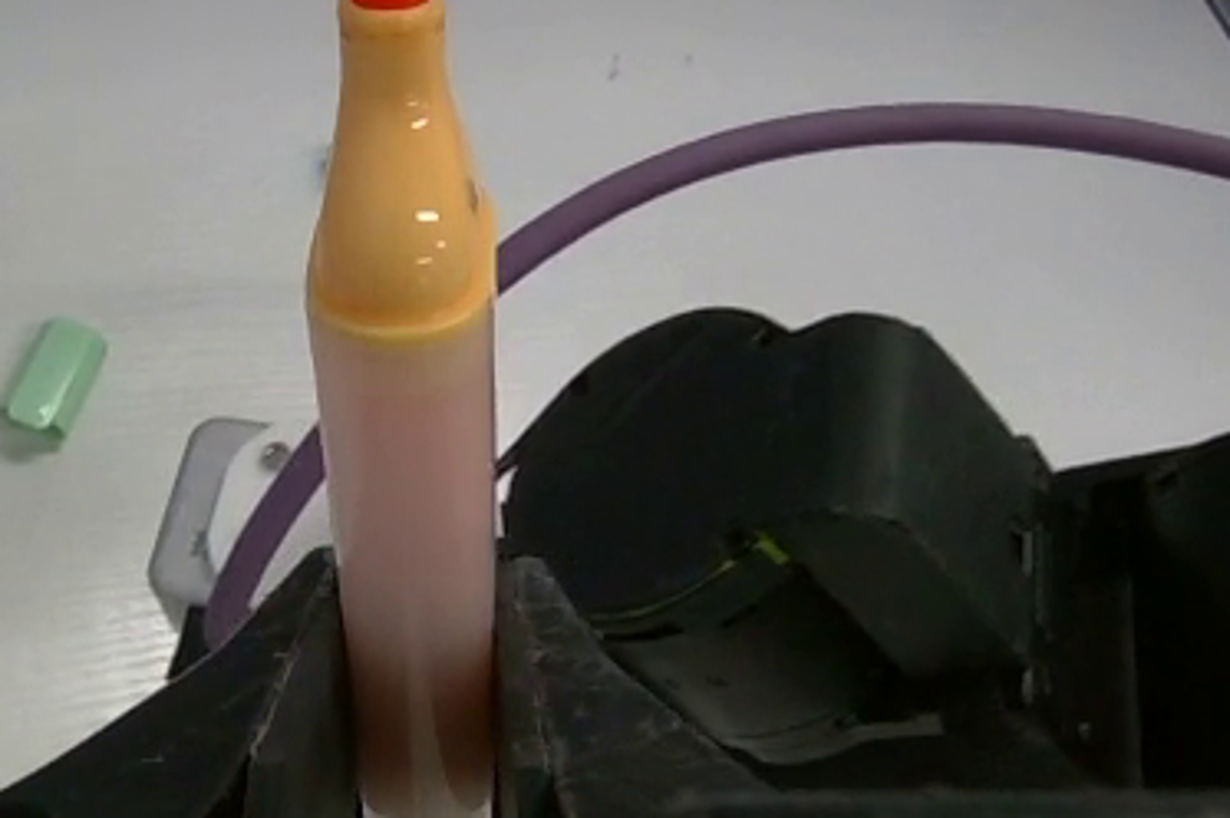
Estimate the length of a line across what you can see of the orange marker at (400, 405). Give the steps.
Physical size ≈ 1.4 cm
Opposite edges: (321, 405), (492, 405)
Apparent size = 492 - 321 = 171 px
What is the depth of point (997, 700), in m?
0.193
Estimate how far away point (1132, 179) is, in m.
0.688
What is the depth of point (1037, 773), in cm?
19.1
